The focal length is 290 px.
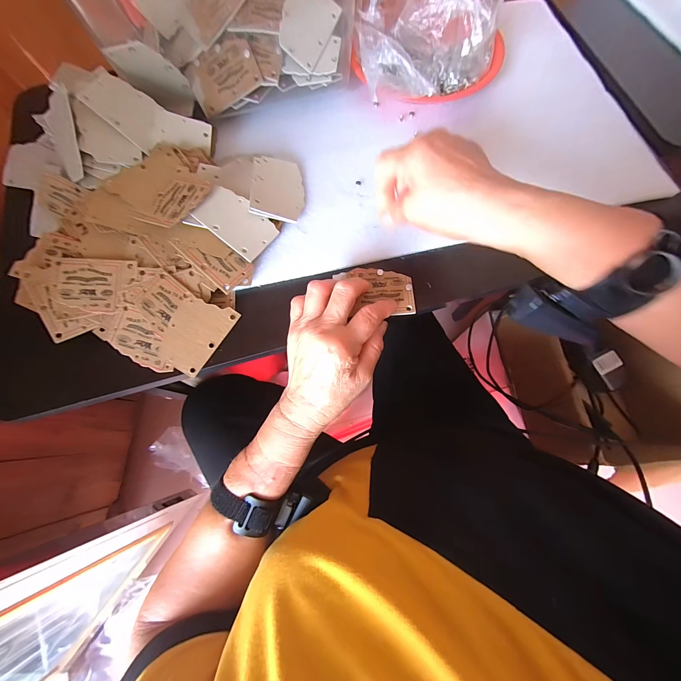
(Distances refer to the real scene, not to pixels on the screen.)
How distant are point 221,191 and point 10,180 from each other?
295 millimetres

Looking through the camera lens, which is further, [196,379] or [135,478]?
[135,478]

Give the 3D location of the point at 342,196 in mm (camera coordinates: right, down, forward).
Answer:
(2, -171, 346)

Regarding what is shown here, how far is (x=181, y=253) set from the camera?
29.8 cm

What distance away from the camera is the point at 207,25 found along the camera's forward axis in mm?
326

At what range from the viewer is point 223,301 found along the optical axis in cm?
31.4

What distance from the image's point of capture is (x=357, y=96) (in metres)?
0.383

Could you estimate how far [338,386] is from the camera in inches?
10.05

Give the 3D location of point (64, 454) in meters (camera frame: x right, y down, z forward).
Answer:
(-0.692, 0.286, 0.729)

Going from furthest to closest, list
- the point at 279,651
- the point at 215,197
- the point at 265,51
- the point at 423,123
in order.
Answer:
the point at 423,123
the point at 265,51
the point at 215,197
the point at 279,651

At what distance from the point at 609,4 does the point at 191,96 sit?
66.2 centimetres

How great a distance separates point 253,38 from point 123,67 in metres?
0.144

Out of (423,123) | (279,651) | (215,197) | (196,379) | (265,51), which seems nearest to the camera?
(279,651)

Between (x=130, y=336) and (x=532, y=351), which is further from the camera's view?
(x=532, y=351)

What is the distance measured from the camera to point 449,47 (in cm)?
33.3

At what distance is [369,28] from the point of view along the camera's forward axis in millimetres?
322

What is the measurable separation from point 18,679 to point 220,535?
73.9 cm

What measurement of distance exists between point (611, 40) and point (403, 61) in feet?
1.440

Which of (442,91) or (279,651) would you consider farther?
(442,91)

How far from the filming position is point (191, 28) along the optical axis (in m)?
0.331

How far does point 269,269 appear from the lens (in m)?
0.320

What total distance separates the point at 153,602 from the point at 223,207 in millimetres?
374

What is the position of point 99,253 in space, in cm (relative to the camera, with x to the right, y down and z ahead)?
(-25.0, -9.1, 30.2)
